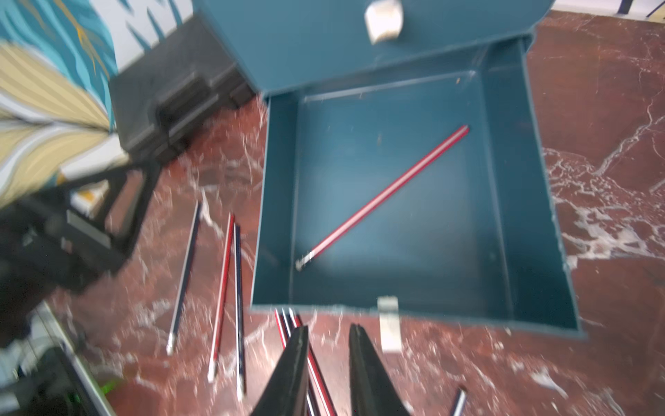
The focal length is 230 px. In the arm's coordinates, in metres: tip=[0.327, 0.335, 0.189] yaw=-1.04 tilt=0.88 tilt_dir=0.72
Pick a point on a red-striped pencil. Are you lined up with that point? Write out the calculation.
Red-striped pencil: at (462, 130)
Where the gripper would land, going straight down: (364, 320)
Offset right in the image ≈ 0.102 m
Offset up in the image ≈ 0.144 m
Image right, in the arm's axes = (cos(yaw), sin(yaw)) = (cos(-1.04), sin(-1.04)) = (0.506, -0.862)
Image up, in the arm's axes = (-sin(yaw), cos(yaw)) = (0.862, 0.506)
Move = offset right × image right + offset up × image up = 0.102 × (0.506, -0.862) + 0.144 × (0.862, 0.506) = (0.176, -0.015) m
Target = tip + move = (0.327, 0.335) + (0.176, -0.015) = (0.503, 0.320) m
Length of the move = √(0.176² + (-0.015)²) = 0.177 m
Lined up (within 0.02 m)? 0.177 ≥ 0.02, so no
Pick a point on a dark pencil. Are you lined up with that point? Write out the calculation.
Dark pencil: at (197, 210)
Where the gripper would land, going straight down: (364, 320)
Offset right in the image ≈ -0.244 m
Offset up in the image ≈ 0.139 m
Image right, in the arm's axes = (cos(yaw), sin(yaw)) = (cos(-1.04), sin(-1.04)) = (0.506, -0.862)
Image up, in the arm's axes = (-sin(yaw), cos(yaw)) = (0.862, 0.506)
Move = offset right × image right + offset up × image up = -0.244 × (0.506, -0.862) + 0.139 × (0.862, 0.506) = (-0.004, 0.281) m
Target = tip + move = (0.327, 0.335) + (-0.004, 0.281) = (0.323, 0.616) m
Length of the move = √((-0.004)² + 0.281²) = 0.281 m
Lined up (within 0.02 m)? 0.281 ≥ 0.02, so no
